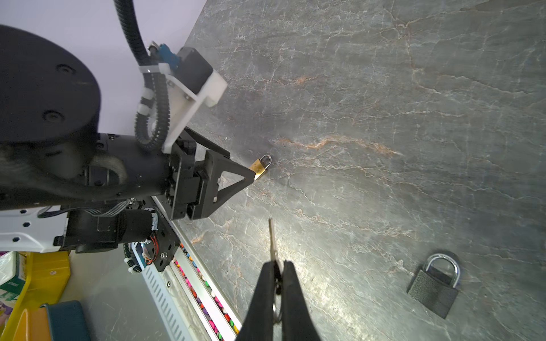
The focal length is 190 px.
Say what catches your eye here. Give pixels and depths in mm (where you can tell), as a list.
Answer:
- key [272,237]
- black padlock [434,290]: 182 mm

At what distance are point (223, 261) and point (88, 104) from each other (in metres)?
0.282

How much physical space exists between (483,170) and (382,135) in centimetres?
9.8

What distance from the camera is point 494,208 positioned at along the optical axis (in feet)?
0.599

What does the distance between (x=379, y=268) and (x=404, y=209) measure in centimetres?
6.9

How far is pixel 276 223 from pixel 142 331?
1.166 feet

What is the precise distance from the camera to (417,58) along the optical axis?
243 millimetres

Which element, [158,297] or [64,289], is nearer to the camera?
[158,297]

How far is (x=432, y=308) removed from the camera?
0.593ft

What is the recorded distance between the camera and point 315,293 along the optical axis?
0.242 m

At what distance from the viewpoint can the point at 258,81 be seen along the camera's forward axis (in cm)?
36.9

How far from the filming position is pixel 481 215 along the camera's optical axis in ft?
0.610

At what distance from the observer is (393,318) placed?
20.1 centimetres

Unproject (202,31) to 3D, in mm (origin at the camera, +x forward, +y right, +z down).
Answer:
(509, -197, -330)

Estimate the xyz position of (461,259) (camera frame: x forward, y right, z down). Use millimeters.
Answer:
(186, 181, 87)

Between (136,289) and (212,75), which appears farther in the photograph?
(136,289)

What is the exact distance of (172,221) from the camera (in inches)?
15.95
